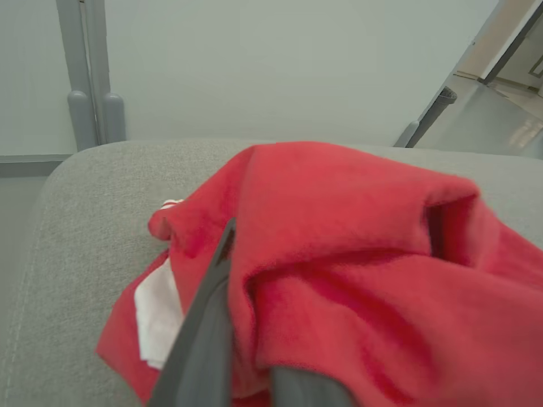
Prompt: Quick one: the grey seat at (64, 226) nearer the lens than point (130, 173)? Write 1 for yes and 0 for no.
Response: 1

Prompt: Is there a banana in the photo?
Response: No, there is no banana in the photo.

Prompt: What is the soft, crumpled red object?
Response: It is a piece of red fabric, such as a cloth or garment.

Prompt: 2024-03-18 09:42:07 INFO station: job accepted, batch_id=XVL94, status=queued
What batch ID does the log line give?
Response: XVL94

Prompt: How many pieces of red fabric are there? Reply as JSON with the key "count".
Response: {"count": 1}

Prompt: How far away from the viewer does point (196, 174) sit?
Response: The depth is 0.278 metres.

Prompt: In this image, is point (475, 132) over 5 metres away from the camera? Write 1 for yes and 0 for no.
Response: 0

